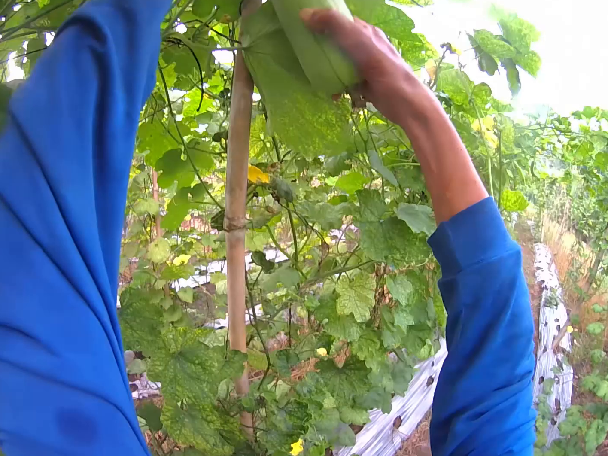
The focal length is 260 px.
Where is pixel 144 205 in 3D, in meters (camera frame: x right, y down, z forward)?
(-0.945, -0.141, 1.363)

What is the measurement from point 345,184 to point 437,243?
0.81 metres

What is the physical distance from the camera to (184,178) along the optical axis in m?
0.44

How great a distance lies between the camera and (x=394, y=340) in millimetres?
711

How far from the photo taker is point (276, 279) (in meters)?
0.55

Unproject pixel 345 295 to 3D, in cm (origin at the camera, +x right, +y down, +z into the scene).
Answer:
(9.0, 14.2, 54.2)

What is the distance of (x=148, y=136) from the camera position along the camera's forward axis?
39.2 cm

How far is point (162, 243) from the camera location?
4.762ft

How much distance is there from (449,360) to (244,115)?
37.7 cm

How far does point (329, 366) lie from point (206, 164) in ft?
2.21

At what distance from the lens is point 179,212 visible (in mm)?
473

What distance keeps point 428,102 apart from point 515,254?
13.8 cm

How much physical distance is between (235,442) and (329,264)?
550 mm

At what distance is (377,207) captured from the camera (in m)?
0.59

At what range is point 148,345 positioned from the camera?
0.29m

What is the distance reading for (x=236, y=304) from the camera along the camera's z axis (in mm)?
427

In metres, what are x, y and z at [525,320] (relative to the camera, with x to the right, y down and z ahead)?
(0.176, 0.070, 0.142)

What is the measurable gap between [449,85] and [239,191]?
46.4cm
